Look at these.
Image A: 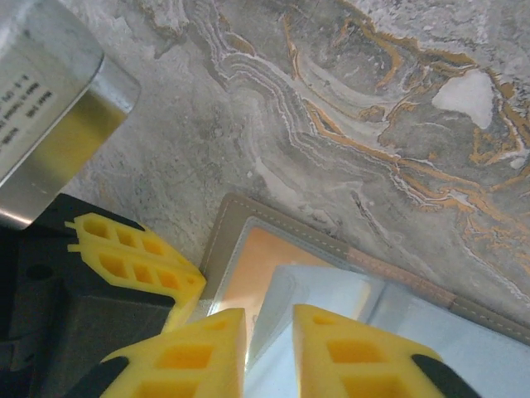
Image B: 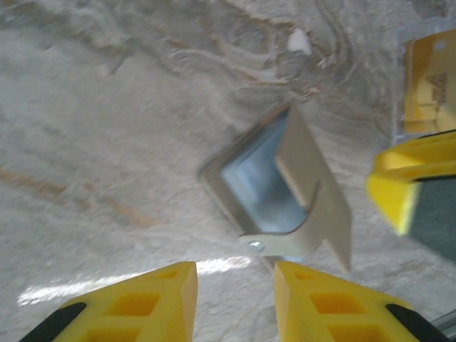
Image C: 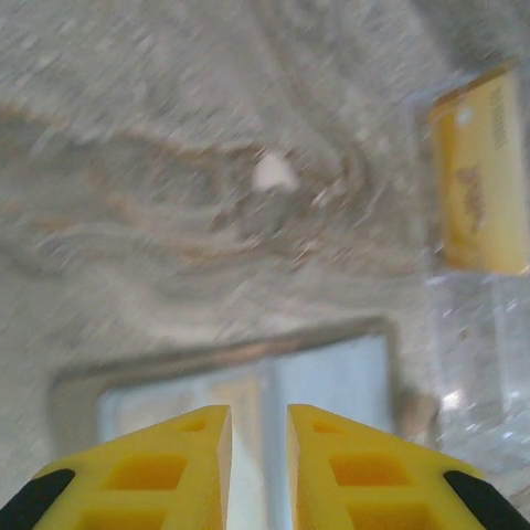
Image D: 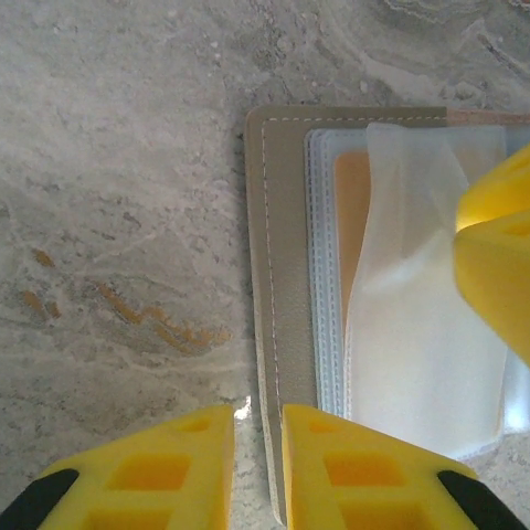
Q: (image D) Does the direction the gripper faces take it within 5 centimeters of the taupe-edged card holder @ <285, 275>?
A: yep
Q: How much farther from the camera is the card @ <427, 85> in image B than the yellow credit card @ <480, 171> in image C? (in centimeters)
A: 5.0 centimeters
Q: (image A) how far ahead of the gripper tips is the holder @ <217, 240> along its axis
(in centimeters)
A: 6.0 centimeters
